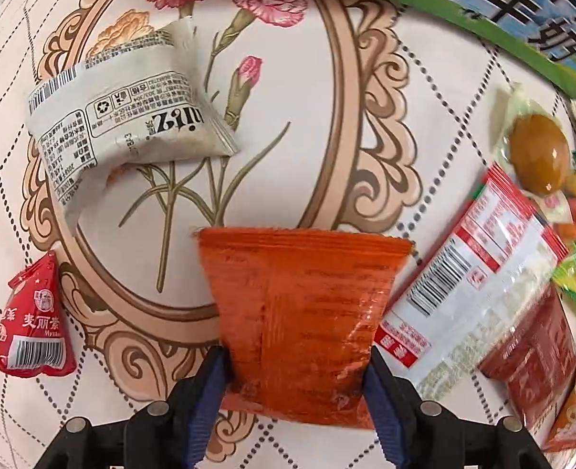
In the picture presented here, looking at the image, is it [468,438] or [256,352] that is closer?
[468,438]

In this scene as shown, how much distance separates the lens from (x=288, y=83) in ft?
0.507

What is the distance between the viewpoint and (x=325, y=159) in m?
0.153

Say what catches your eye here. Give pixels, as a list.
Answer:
- orange packet [303, 332]

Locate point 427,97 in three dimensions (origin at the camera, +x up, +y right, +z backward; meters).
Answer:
(0.093, 0.090, -0.162)

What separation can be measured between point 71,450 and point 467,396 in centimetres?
21.8

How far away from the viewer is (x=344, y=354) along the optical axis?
0.103m

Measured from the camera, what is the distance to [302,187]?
15.1cm

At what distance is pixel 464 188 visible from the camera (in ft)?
0.519

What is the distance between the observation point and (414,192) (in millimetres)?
156

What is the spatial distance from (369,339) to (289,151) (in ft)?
0.332

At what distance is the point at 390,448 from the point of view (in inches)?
2.41

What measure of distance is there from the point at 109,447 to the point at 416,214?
0.568ft

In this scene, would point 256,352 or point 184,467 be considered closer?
point 184,467

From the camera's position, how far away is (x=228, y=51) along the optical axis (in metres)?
0.153

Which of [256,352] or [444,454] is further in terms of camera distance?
[256,352]

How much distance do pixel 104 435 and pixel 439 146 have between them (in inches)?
8.26

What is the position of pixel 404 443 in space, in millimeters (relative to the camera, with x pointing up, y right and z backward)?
(-51, 30, -55)
